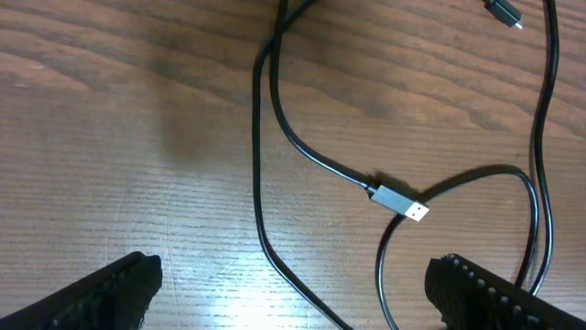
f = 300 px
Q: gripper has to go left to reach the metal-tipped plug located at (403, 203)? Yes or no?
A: no
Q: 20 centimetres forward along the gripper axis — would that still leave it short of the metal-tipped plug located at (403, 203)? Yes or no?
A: no
